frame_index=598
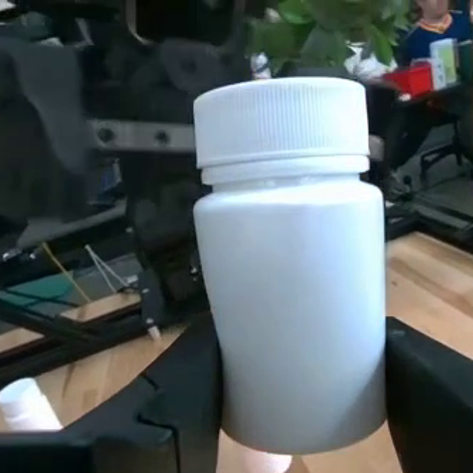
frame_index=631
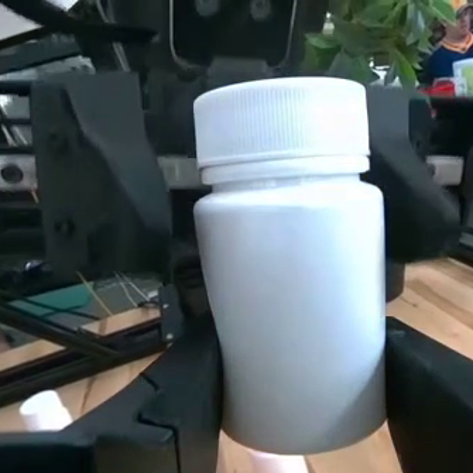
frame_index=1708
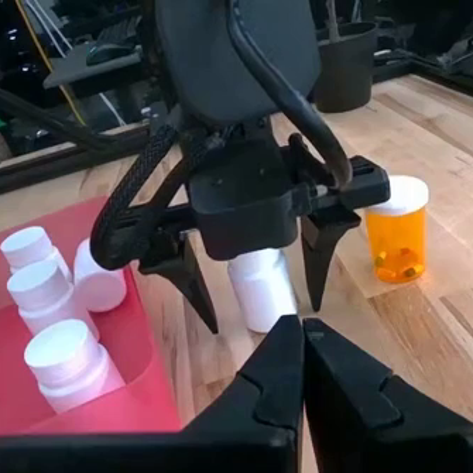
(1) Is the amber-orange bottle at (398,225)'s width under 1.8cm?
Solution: No
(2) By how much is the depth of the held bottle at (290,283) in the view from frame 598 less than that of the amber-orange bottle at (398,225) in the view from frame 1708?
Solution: 22.2cm
